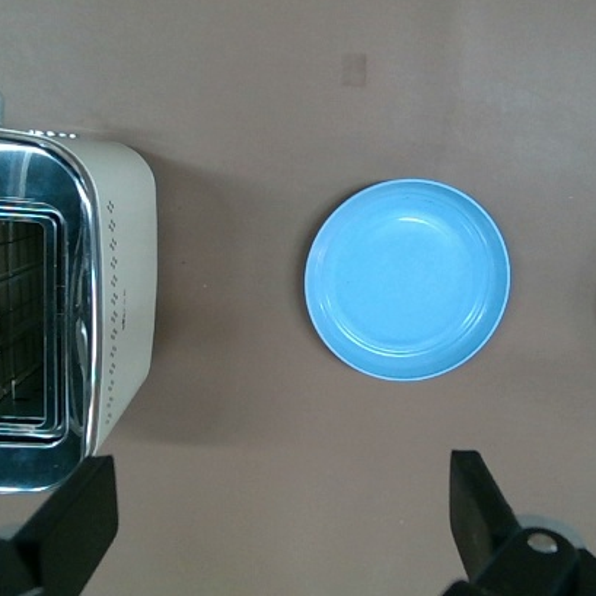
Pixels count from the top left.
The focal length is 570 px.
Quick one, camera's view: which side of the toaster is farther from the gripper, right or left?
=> Left.
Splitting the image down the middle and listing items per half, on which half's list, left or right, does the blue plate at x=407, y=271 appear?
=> Right.
